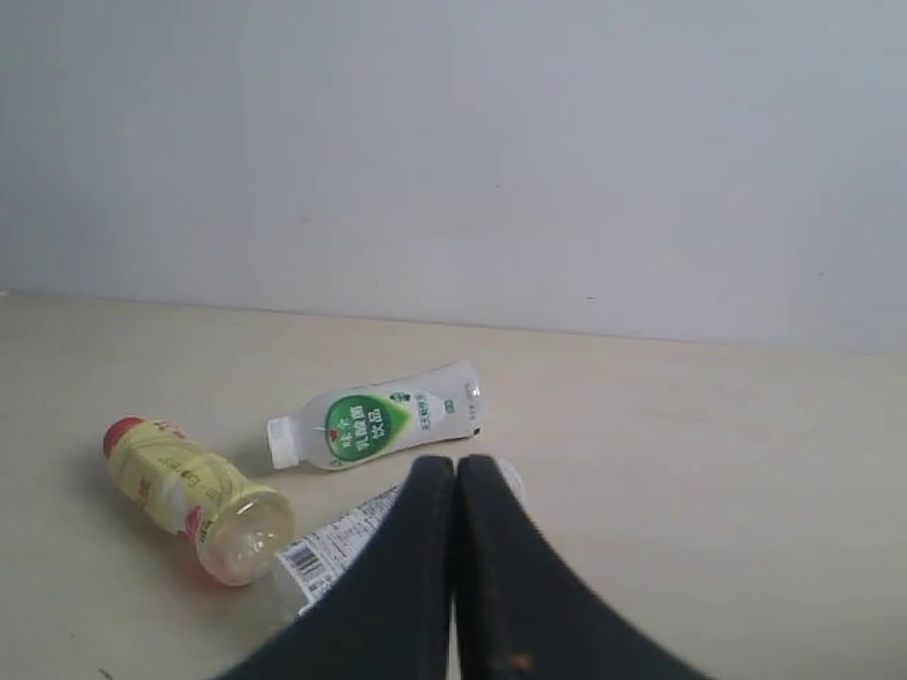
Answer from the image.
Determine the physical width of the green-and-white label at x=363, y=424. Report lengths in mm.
60 mm.
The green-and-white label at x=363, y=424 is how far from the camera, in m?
0.551 m.
